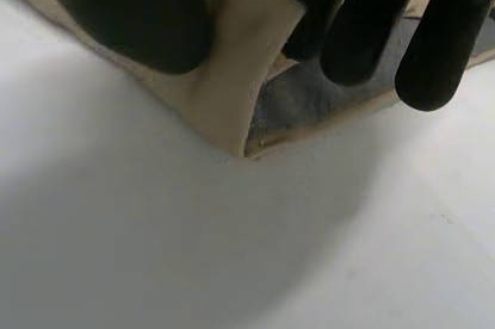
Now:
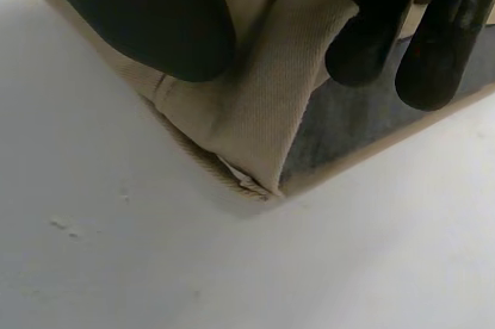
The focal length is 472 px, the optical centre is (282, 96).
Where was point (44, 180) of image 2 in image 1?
out of view
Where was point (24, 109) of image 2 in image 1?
out of view
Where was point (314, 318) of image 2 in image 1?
out of view
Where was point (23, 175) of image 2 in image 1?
out of view
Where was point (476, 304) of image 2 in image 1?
out of view
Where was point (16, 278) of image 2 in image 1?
out of view
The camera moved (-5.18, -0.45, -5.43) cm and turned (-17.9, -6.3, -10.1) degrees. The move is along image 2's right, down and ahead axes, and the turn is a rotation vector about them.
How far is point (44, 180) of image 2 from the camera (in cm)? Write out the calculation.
Same point in image 1: out of view, so can't triangulate
Estimated depth ≈ 13.8 cm
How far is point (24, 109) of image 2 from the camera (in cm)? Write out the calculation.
Same point in image 1: out of view, so can't triangulate
Estimated depth ≈ 14.1 cm
